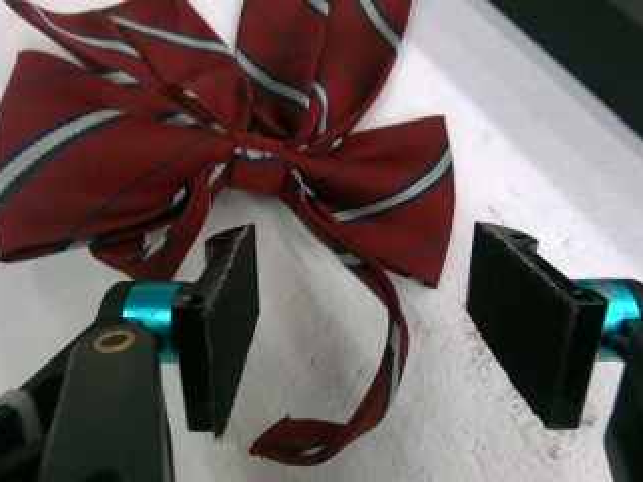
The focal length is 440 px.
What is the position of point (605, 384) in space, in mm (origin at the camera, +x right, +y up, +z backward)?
(83, -42, -128)

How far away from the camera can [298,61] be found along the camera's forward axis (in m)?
0.153

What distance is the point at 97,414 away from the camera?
52 mm

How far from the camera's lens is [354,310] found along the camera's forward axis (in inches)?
5.24

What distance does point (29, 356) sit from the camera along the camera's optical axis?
0.125m

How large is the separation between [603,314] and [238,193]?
108mm

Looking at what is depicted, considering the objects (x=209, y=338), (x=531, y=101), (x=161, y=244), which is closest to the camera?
(x=209, y=338)

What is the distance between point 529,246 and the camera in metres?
0.085

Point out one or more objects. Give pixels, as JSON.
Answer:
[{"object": "red striped bow tie", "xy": [226, 151]}]

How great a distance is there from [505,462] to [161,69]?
0.160 meters

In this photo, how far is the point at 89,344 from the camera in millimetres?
65

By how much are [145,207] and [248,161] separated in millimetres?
30

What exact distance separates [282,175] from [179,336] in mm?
68

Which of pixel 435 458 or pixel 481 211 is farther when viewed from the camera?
pixel 481 211

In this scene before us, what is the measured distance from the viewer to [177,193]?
116 millimetres

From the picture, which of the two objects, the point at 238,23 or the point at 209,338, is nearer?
the point at 209,338

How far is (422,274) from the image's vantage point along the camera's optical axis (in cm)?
13.4

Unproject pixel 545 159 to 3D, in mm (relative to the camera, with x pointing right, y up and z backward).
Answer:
(78, 28, -152)
